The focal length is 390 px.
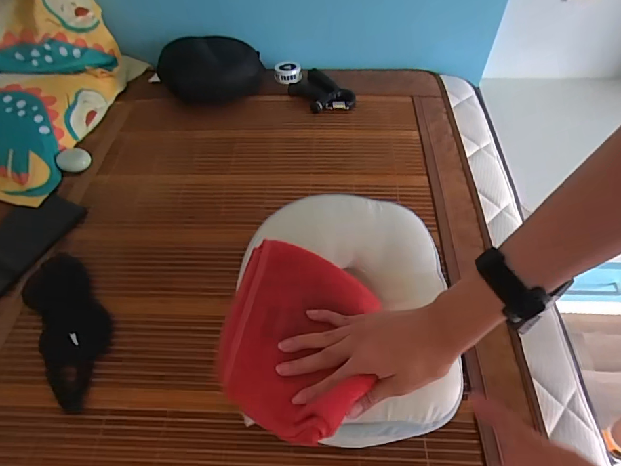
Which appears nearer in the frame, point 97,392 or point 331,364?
point 331,364

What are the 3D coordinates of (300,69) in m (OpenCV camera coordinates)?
(-0.022, -0.372, 0.879)

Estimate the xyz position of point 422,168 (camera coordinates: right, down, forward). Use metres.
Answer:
(0.200, -0.114, 0.689)

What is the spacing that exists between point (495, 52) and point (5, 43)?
3.430 ft

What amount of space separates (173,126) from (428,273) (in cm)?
60.0

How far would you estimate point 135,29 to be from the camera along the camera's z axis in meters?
0.866

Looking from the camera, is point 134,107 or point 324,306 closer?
point 324,306

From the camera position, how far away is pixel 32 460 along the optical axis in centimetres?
43.7

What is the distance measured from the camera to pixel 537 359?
1.624ft

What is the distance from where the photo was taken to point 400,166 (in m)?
0.695

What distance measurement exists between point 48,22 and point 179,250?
0.586 meters

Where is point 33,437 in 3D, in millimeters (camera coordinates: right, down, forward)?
(-322, 238, 450)

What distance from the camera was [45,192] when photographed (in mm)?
694

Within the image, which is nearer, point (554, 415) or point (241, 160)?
point (554, 415)

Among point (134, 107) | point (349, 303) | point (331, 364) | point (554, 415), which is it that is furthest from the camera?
point (134, 107)

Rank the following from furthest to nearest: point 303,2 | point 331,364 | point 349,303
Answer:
point 303,2, point 349,303, point 331,364

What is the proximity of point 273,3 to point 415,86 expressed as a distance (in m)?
0.351

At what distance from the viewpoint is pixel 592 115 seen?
3.229ft

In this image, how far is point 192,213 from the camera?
65.6 centimetres

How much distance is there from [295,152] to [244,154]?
9.9 cm

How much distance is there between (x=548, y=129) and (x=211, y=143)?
0.867 m

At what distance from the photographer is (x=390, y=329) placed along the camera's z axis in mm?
347

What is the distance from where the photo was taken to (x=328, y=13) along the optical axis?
728 millimetres
